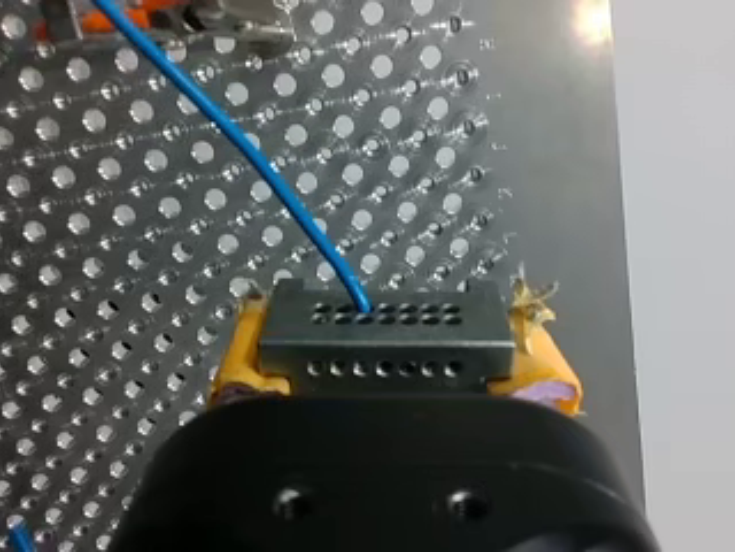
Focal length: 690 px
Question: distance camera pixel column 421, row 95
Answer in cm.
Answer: Approximately 31.5 centimeters.

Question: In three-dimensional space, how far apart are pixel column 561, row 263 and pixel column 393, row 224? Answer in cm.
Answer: Approximately 8.4 centimeters.

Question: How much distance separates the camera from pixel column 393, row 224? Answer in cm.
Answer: Approximately 33.2 centimeters.

